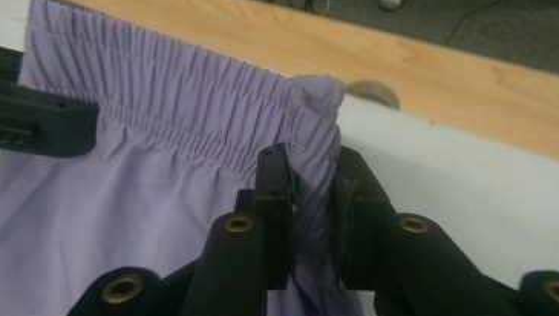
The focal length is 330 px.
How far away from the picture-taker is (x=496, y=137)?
24.5cm

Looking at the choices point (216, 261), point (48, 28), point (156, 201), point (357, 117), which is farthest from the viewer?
point (357, 117)

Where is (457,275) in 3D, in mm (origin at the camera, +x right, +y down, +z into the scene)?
(29, 19, 56)

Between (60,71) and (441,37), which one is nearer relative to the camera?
(60,71)

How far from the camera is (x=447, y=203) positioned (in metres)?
0.204

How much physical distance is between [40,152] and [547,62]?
4.368 feet

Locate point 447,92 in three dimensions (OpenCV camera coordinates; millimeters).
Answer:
(135, -52, 269)

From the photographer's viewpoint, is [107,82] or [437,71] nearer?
[107,82]

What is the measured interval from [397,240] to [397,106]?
219 mm

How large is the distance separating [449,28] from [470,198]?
1152 millimetres

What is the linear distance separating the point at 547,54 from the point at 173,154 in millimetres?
1313

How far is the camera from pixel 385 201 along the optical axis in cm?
7.6

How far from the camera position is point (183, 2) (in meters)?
0.360

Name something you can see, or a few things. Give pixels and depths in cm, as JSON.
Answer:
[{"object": "elastic waistband", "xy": [172, 98], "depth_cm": 11.7}]

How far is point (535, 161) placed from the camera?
21.2 cm

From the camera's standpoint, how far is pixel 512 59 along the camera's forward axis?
3.461 feet

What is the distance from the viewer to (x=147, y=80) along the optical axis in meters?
0.110

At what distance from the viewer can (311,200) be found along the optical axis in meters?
0.091
